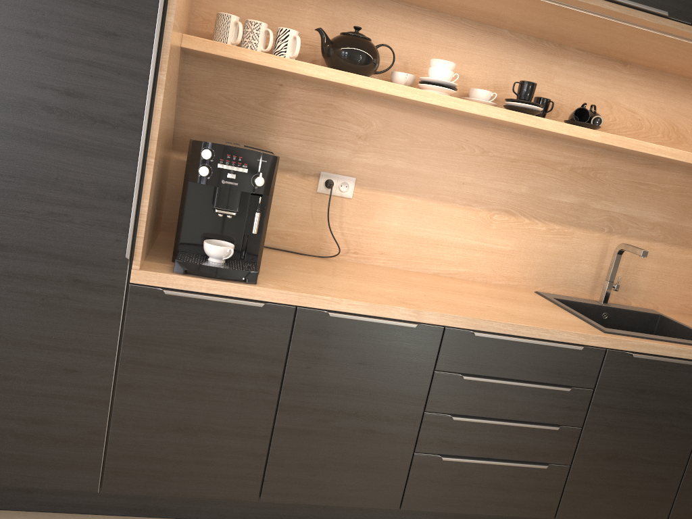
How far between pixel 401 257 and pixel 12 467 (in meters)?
1.57

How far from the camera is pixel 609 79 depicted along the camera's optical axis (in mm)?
2514

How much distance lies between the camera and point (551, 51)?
244cm

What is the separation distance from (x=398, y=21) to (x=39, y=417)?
1.85 meters

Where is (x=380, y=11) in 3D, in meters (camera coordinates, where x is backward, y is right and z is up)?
(-2.27, 0.13, 0.94)

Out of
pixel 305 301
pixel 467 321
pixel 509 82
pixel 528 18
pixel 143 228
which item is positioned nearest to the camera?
pixel 143 228

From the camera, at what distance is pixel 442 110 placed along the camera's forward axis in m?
2.32

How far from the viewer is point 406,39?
91.1 inches

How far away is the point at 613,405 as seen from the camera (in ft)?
7.17

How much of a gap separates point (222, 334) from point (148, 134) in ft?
2.06

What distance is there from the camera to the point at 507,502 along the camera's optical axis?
2.20 m

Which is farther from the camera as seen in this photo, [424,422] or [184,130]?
[184,130]

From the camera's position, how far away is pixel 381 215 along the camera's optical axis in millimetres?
2462

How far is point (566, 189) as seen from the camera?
8.52 ft

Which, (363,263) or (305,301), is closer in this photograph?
(305,301)

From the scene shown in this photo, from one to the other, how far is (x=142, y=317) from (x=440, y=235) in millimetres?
1286

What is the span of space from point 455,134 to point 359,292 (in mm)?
852

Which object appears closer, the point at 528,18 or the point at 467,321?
the point at 467,321

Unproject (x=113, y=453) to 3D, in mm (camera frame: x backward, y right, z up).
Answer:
(-1858, -722, -602)

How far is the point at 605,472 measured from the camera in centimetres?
225

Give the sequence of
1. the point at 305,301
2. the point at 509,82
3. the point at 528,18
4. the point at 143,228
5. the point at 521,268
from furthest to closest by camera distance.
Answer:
the point at 521,268 → the point at 509,82 → the point at 528,18 → the point at 305,301 → the point at 143,228

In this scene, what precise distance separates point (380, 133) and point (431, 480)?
4.32 ft

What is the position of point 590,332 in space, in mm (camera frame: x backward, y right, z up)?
(-2125, 866, -258)
